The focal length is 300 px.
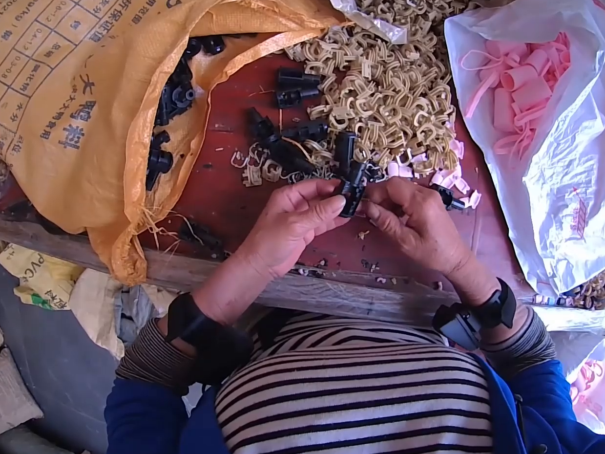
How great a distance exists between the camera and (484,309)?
270mm

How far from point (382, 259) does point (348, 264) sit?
0.044 meters

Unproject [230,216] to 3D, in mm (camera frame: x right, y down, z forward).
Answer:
(-87, -12, 357)

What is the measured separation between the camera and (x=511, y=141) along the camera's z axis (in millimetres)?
350

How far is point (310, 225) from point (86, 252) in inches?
12.07

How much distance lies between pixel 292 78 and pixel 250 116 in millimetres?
71

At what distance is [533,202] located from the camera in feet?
1.082

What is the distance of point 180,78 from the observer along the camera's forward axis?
319mm

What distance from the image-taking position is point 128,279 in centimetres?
30.8

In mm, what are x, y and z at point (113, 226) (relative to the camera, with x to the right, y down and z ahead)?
(-218, -1, 299)

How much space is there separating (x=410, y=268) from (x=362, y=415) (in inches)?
9.39

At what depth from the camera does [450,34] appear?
12.72 inches

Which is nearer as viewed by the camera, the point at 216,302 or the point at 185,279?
the point at 216,302

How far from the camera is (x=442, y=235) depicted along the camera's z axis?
0.259 m

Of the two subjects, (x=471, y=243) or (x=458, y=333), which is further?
(x=471, y=243)

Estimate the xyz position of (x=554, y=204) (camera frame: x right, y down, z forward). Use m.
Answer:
(0.371, -0.035, 0.328)

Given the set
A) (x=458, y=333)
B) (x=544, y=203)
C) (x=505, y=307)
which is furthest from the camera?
(x=544, y=203)

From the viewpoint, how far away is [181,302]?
27.1cm

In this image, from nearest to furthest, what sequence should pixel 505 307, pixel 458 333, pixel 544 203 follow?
pixel 505 307, pixel 458 333, pixel 544 203

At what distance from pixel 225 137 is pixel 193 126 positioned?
4.7 cm

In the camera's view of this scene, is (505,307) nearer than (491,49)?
Yes

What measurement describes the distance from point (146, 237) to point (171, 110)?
154mm

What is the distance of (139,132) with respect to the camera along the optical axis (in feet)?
0.799
